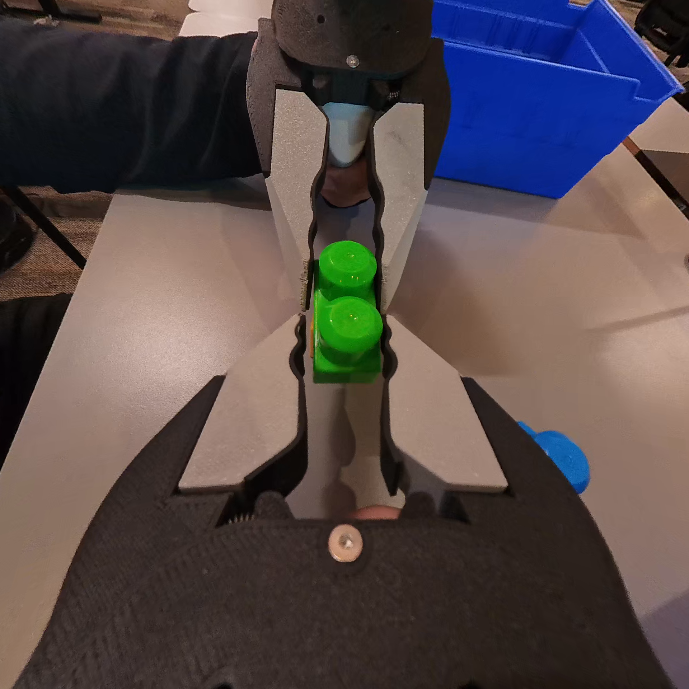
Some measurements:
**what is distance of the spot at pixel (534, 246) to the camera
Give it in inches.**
11 in

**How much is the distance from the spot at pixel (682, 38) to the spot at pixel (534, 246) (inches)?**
111 in

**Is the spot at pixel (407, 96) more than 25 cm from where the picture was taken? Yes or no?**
no

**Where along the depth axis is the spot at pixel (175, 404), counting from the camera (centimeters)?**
17 cm

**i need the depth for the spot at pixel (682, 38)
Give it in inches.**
66 in

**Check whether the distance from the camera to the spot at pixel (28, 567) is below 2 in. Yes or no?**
no

